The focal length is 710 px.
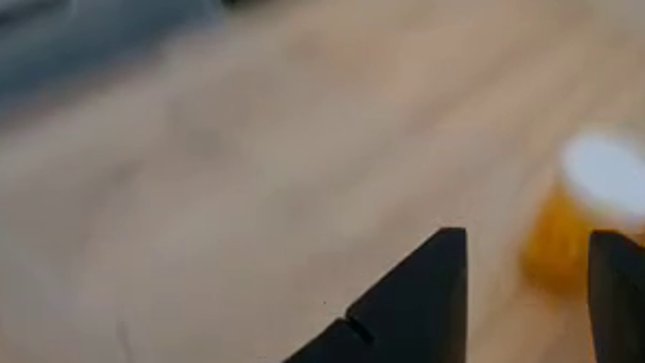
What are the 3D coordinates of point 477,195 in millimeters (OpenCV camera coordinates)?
(77, 7, 344)

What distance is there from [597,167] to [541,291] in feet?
0.22

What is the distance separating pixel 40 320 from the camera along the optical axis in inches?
10.84

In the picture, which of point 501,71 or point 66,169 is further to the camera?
point 501,71

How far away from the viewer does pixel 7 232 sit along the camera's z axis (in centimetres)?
29.8

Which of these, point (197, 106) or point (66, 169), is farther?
point (197, 106)

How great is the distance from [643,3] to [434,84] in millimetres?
185

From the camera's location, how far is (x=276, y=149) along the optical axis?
34.6 centimetres

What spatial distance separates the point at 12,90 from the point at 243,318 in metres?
0.13

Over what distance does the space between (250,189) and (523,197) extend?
0.13m

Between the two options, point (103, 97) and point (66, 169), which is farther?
point (103, 97)

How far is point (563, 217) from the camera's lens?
0.28 meters

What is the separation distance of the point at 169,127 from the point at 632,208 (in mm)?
210

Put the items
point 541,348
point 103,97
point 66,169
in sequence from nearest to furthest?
point 541,348
point 66,169
point 103,97

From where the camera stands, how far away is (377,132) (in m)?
0.36

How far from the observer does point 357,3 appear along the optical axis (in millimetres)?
437

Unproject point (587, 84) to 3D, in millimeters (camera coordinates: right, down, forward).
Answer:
(164, -60, 418)

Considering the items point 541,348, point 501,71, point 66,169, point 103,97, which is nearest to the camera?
point 541,348

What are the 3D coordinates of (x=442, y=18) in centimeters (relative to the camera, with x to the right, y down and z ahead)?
(7.6, -10.3, 44.1)

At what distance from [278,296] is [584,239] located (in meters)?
0.12

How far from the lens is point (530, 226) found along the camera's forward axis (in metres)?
0.34

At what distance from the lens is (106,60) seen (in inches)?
12.70

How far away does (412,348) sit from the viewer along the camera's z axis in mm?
68
